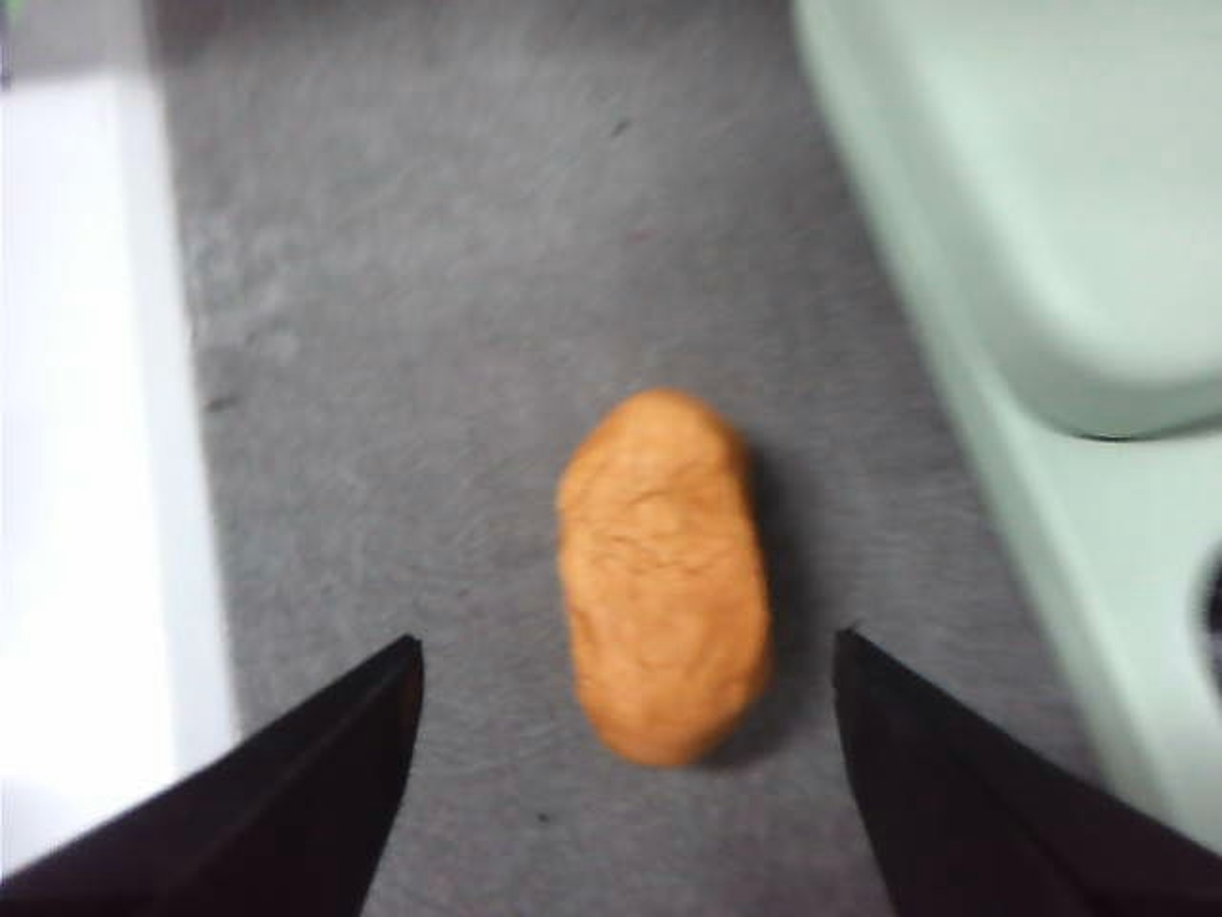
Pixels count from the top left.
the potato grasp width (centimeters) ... 4.9
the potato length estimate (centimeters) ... 9.2
